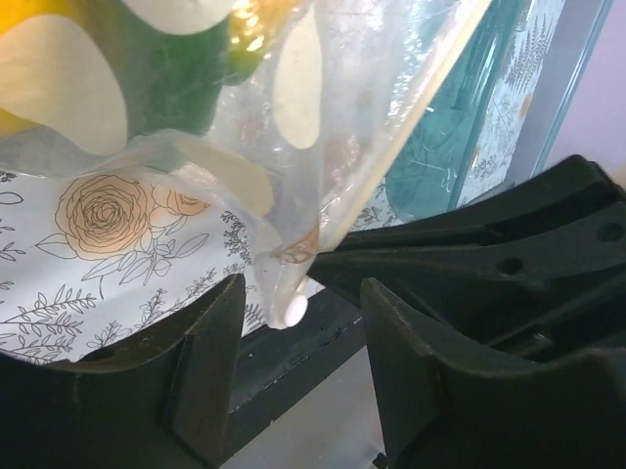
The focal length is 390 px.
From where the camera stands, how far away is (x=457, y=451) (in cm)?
6.4

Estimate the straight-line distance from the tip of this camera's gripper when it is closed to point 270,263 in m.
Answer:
0.017

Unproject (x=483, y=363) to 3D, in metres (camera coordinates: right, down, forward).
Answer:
(0.031, 0.022, 0.066)

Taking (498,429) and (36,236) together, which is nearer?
(498,429)

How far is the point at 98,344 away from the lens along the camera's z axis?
0.180 meters

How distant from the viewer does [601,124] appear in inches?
22.63

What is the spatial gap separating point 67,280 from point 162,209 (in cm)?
5.0

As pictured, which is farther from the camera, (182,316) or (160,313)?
(160,313)

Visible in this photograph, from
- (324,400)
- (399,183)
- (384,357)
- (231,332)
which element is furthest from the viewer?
(324,400)

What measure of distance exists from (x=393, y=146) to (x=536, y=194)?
6.5 centimetres

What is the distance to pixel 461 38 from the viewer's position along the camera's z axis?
15.1 centimetres

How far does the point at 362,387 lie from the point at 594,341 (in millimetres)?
386

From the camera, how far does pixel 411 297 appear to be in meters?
0.162

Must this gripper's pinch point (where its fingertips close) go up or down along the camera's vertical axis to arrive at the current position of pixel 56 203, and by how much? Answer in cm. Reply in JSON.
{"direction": "up", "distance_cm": 3.1}

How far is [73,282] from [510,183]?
70.9 centimetres

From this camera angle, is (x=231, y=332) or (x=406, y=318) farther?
(x=231, y=332)

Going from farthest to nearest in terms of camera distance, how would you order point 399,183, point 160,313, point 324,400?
point 324,400, point 399,183, point 160,313

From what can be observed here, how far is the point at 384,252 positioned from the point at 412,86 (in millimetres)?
68

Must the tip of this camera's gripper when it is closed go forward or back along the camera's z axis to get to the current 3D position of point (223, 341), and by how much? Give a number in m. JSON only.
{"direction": "back", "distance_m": 0.034}

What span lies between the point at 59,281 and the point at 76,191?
0.127 ft

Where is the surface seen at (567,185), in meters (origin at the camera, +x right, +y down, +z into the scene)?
(0.106, -0.021, 0.154)

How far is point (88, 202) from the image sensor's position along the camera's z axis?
0.500 feet

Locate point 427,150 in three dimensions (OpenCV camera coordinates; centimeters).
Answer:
(11.8, -8.4, 36.8)

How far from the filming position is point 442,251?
158 millimetres

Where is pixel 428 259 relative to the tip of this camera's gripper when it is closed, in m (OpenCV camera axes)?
(0.051, -0.009, 0.006)

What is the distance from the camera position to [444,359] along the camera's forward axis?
69 millimetres

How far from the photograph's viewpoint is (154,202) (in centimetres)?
17.4
